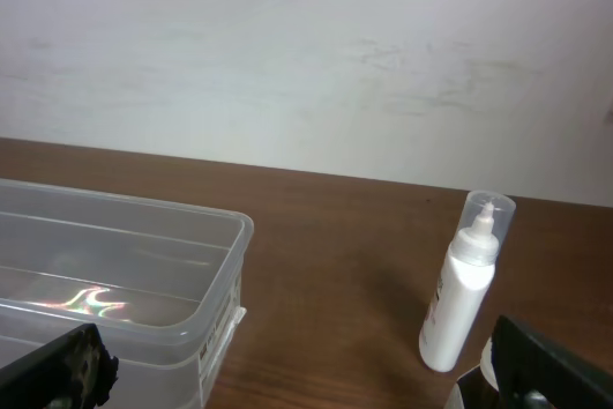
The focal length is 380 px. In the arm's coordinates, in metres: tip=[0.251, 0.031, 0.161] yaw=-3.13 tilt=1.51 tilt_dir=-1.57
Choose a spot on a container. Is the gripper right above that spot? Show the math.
Container: pixel (46, 259)
Where the gripper would land: below the image
Gap right in the image ≈ -0.225 m
Gap up in the image ≈ 0.231 m
Image right, in the arm's axes = (cos(yaw), sin(yaw)) = (cos(-3.13), sin(-3.13)) = (-1.000, -0.012)
Image up, in the arm's axes = (-sin(yaw), cos(yaw)) = (0.012, -1.000)
Move = gap right * image right + gap up * image up = -0.225 * (-1.000, -0.012) + 0.231 * (0.012, -1.000) = (0.228, -0.228) m
Goal = tip + move = (0.251, 0.031) + (0.228, -0.228) = (0.479, -0.197) m
Length of the move = sqrt(0.228^2 + (-0.228)^2) = 0.322 m
Lined up (within 0.02 m)? 0.322 >= 0.02, so no
